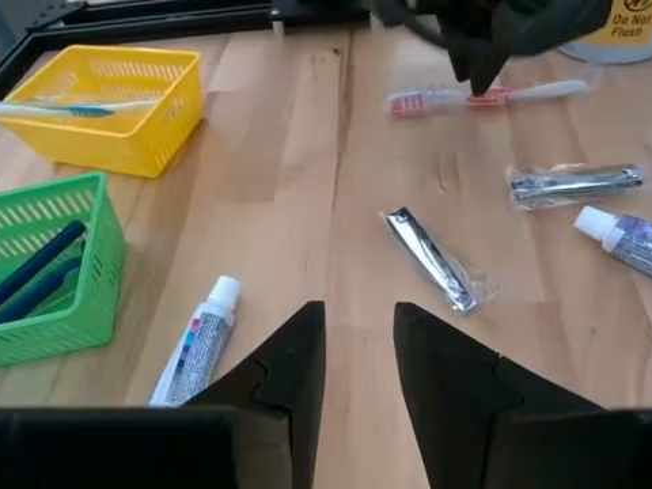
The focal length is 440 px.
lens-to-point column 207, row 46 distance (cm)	49.5
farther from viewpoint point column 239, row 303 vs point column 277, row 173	point column 277, row 173
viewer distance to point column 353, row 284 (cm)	28.1
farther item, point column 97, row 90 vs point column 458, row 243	point column 97, row 90
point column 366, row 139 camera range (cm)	36.5
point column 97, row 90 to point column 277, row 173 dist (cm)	22.4
